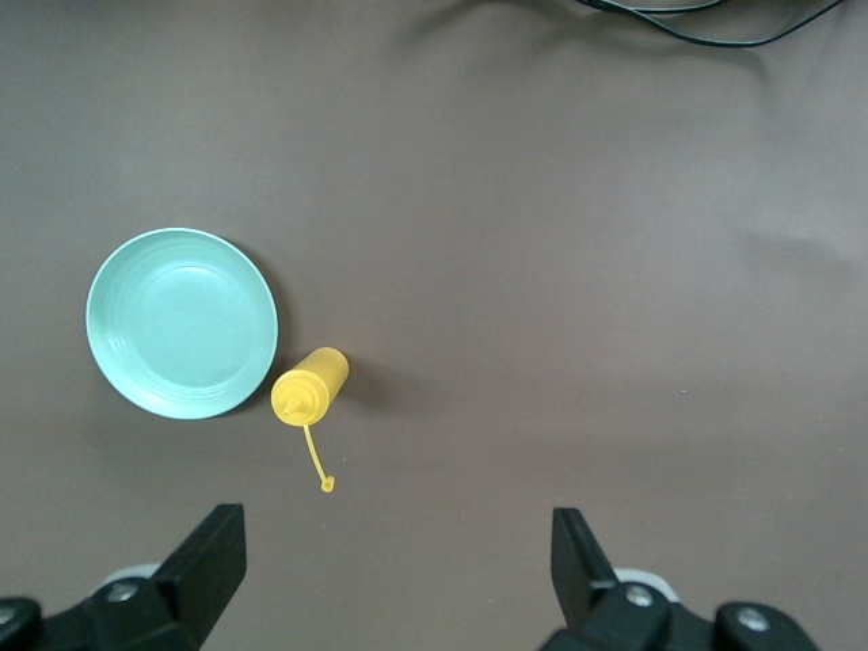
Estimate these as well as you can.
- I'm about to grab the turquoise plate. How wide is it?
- Around 20 cm.
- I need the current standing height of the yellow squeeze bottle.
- Around 15 cm.
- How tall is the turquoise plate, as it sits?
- Around 2 cm.
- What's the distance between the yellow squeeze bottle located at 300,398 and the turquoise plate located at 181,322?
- Around 22 cm.
